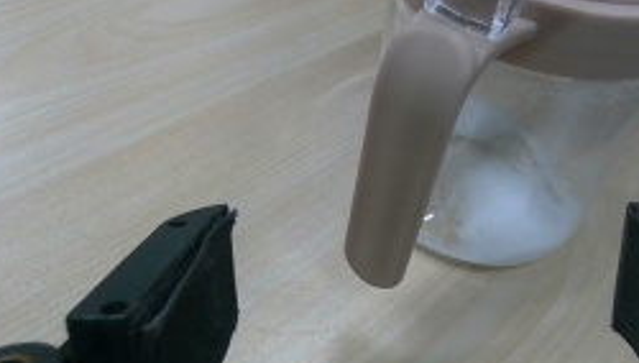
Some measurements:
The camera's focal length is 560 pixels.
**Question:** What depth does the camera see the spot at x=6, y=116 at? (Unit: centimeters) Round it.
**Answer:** 21 centimeters

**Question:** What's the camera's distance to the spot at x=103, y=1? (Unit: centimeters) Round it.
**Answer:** 27 centimeters

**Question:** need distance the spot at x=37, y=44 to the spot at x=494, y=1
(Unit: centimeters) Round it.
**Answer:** 21 centimeters

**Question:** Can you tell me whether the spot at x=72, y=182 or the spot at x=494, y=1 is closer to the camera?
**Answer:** the spot at x=494, y=1

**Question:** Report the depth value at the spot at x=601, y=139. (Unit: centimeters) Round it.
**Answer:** 14 centimeters

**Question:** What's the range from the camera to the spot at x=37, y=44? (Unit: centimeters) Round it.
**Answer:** 24 centimeters

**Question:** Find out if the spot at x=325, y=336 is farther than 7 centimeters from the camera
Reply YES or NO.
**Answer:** YES

